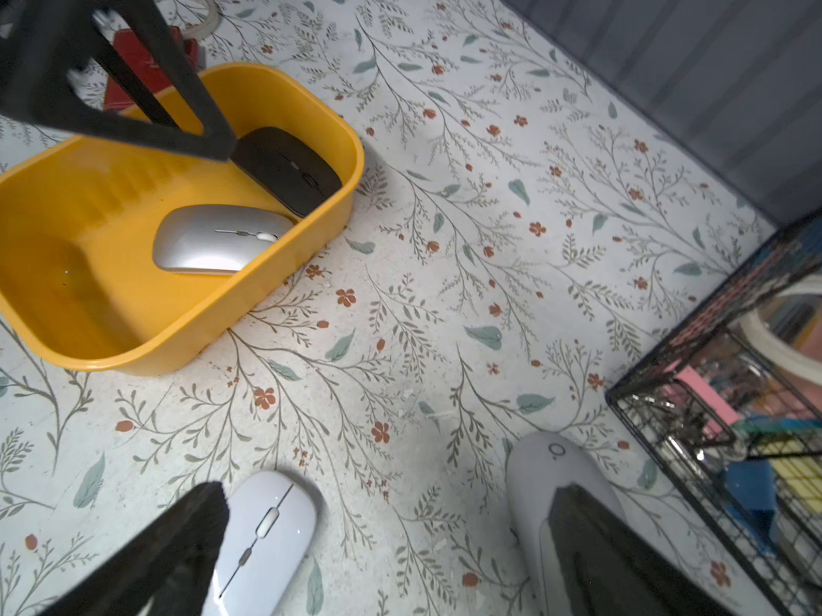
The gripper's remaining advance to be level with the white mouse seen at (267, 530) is 6.3 centimetres.
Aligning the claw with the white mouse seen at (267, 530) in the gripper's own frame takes 7.5 centimetres left and 11.3 centimetres down.
